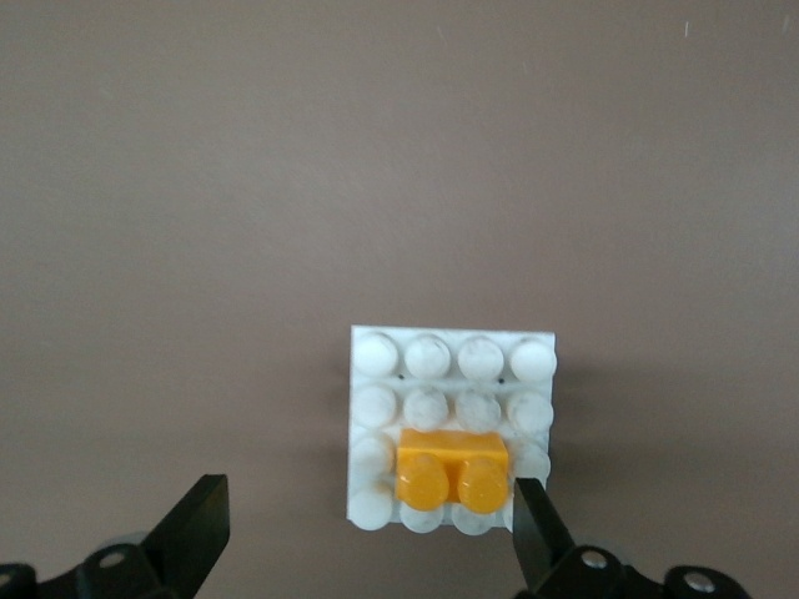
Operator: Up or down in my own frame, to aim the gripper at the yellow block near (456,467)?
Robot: down
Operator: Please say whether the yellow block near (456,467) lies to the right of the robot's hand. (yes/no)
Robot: Yes
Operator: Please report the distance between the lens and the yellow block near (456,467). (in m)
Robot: 0.274
